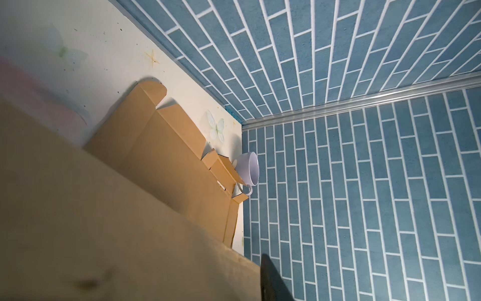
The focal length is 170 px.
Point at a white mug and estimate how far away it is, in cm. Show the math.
Position in the image: (246, 164)
Edges: (242, 153), (255, 185)
Size in pixels = √((255 − 242)² + (185 − 153)²) = 35 px
Real size ≈ 12.6 cm
Distance from the camera = focal length × real size ÷ size in pixels = 170 × 12.6 ÷ 35 = 61.2 cm
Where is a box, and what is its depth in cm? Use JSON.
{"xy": [149, 142], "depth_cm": 31.5}
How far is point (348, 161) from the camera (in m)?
0.619
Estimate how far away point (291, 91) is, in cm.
57.3
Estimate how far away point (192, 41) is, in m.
0.384
